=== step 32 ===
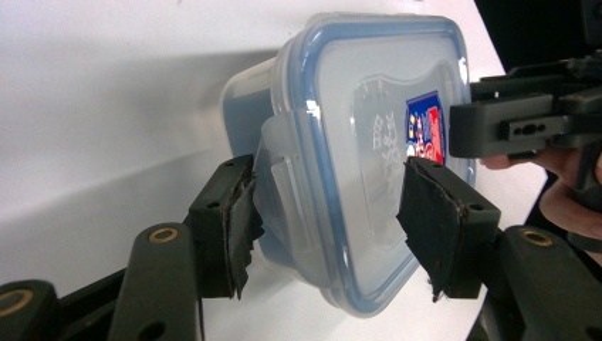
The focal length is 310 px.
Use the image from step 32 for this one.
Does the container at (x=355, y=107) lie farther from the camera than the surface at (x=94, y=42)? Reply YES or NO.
NO.
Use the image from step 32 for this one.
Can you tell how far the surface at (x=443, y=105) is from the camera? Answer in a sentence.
It's 13.6 cm away.
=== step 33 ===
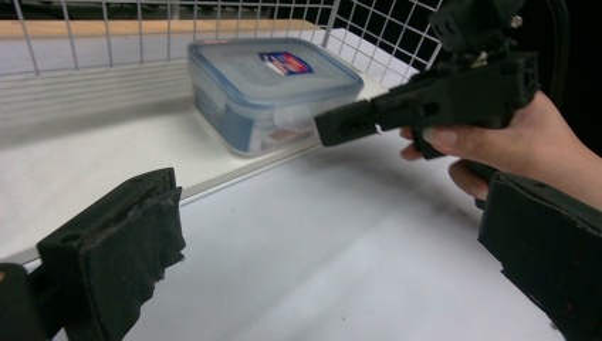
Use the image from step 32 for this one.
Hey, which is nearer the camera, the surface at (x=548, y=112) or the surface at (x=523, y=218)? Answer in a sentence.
The surface at (x=548, y=112) sits closer.
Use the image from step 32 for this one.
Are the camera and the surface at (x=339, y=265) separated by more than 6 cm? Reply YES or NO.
YES.
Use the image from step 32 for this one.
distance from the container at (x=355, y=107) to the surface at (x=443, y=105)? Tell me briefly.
About 6.8 cm, straight-line.
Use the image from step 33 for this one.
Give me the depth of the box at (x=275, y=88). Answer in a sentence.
That's 20.8 cm.
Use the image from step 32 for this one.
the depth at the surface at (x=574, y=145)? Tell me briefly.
Depth: 12.9 cm.
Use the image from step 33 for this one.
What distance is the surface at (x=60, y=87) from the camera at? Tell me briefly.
Roughly 22.7 cm from the viewpoint.
